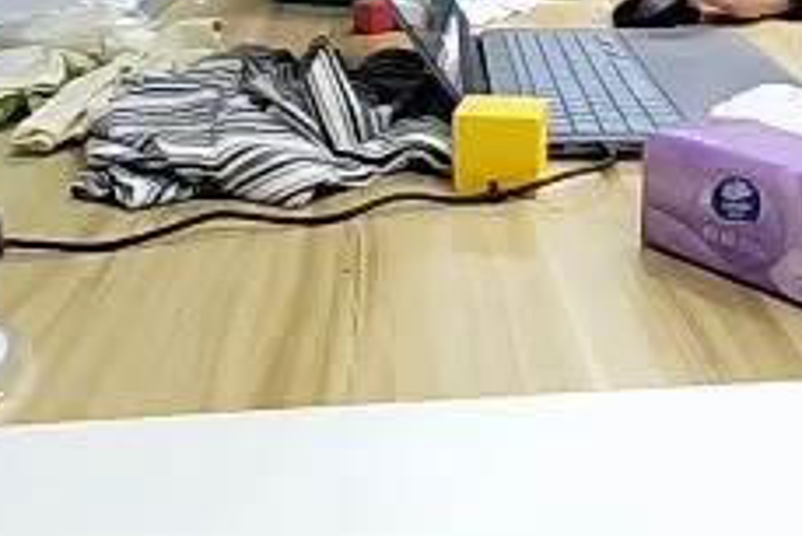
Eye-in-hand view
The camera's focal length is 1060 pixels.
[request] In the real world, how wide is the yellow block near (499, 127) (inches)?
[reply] Around 1.9 in across.
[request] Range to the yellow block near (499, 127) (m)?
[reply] Roughly 0.549 m from the viewpoint.
